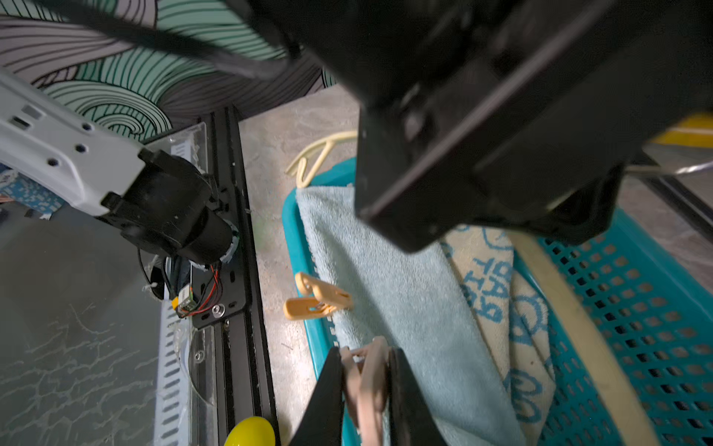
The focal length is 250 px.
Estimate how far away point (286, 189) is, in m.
0.40
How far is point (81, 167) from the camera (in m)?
0.19
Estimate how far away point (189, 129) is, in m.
0.50
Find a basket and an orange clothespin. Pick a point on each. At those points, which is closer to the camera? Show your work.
Basket: at (647, 305), depth ≈ 19.1 cm
Orange clothespin: at (323, 299), depth ≈ 16.1 cm
Comparison: 16.1 < 19.1
Answer: orange clothespin
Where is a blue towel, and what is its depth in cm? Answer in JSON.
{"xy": [409, 302], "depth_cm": 22.5}
